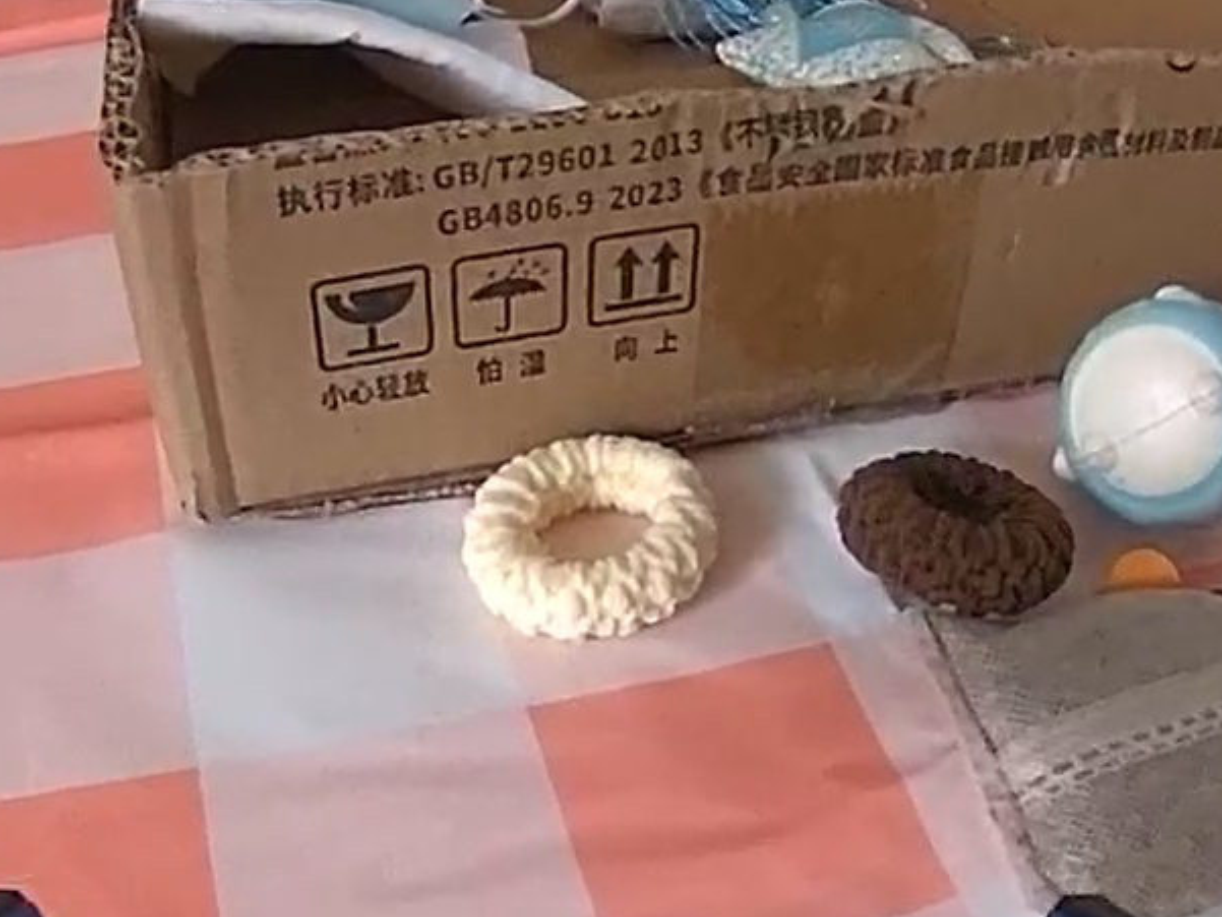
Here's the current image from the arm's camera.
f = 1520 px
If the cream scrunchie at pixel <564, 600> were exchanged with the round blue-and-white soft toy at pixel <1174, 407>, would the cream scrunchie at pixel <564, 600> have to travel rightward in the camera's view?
yes
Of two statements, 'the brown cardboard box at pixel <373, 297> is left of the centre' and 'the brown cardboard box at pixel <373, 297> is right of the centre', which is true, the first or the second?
the first
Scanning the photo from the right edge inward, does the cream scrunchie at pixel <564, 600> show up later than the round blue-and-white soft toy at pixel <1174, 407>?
yes
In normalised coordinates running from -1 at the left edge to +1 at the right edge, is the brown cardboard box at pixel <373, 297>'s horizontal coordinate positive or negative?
negative
